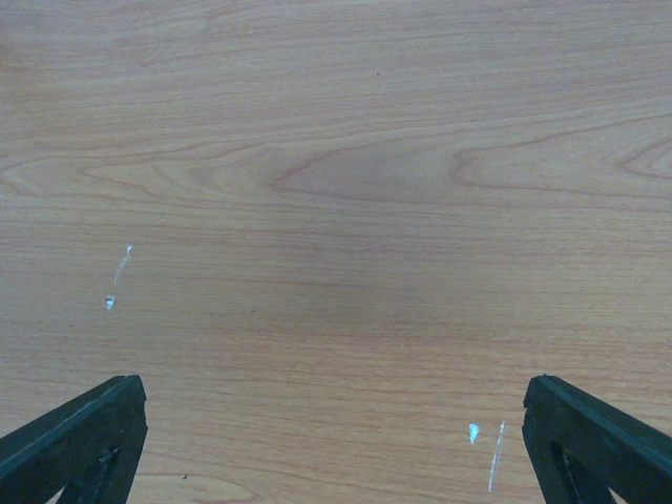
<question>Compute the depth of the spot at pixel (204, 110) in camera coordinates. Reply in plain English.</question>
<answer>28.1 cm.</answer>
<question>Which is nearest the camera out of the spot at pixel (25, 437) and the spot at pixel (433, 371)? Reply in plain English.</question>
<answer>The closer one is the spot at pixel (25, 437).</answer>
<question>Where in the image can you see the table?</question>
<answer>(336, 158)</answer>
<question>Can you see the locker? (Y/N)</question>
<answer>N</answer>
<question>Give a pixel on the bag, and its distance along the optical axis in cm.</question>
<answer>I can't spot any bag.</answer>
